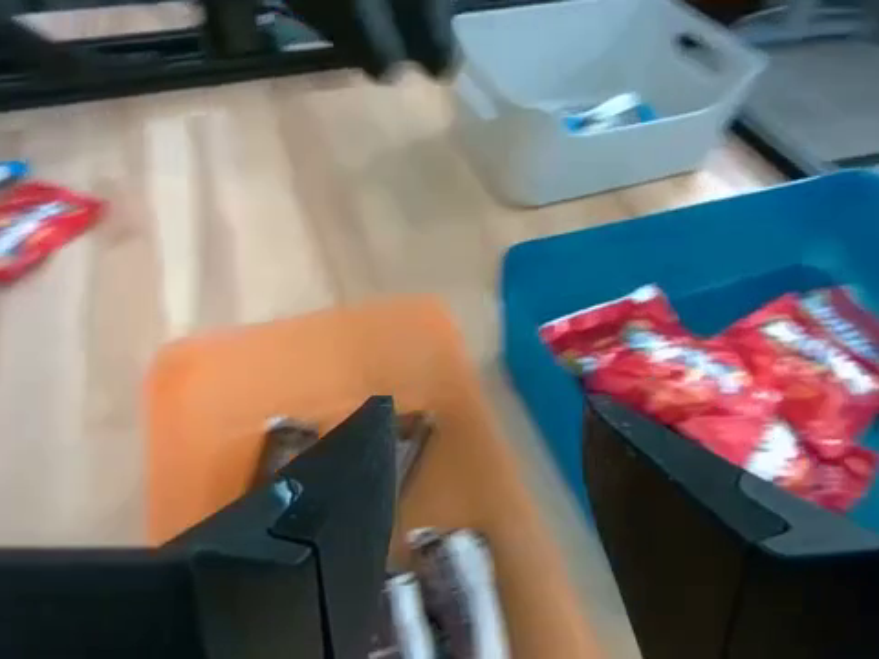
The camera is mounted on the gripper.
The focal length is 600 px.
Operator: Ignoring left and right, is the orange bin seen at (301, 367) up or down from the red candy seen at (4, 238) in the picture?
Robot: Down.
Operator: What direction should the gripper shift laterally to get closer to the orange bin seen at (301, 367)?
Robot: Left.
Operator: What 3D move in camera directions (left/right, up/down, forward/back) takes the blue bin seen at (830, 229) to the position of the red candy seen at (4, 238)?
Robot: 50.8 cm left / 0.8 cm down / 1.4 cm back.
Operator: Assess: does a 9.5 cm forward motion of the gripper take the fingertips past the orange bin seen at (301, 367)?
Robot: No.
